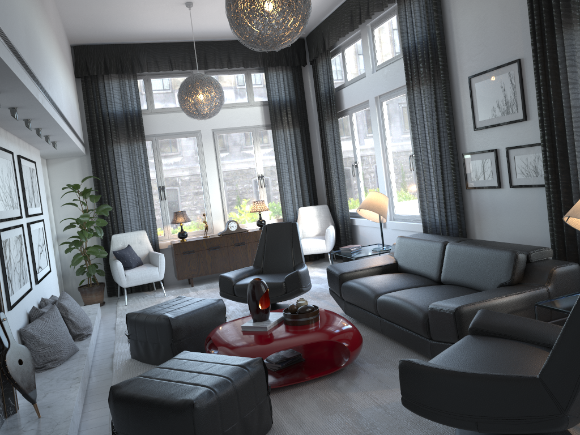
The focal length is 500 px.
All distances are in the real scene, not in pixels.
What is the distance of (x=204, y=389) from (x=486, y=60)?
338cm

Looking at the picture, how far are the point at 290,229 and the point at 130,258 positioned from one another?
2.28 metres

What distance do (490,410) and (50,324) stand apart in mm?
3011

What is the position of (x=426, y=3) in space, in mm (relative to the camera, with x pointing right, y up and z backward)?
(1251, 1784, -4609)

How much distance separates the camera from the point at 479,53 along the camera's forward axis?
4172mm

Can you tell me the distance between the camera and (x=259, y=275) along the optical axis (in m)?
4.85

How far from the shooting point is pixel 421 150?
16.3 ft

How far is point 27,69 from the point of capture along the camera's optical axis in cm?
269

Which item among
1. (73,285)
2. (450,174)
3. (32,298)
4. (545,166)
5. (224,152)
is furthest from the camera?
(224,152)

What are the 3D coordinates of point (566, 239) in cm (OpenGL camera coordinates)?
(189, -29, -343)

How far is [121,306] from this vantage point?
5.91m

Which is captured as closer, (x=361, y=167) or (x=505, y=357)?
(x=505, y=357)

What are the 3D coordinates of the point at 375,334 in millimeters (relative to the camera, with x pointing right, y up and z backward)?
(640, -1029, -3769)

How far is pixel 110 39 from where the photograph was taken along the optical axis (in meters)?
6.42

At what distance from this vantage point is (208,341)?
11.8 feet

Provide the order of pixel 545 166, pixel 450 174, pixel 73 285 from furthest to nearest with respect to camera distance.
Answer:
pixel 73 285
pixel 450 174
pixel 545 166

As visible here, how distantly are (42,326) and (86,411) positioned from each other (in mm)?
795

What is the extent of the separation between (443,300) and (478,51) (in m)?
2.25

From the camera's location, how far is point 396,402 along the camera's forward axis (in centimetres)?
263

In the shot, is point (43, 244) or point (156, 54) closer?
point (43, 244)

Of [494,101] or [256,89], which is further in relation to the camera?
[256,89]

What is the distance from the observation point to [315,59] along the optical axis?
720 centimetres

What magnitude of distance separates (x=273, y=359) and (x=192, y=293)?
3005 mm
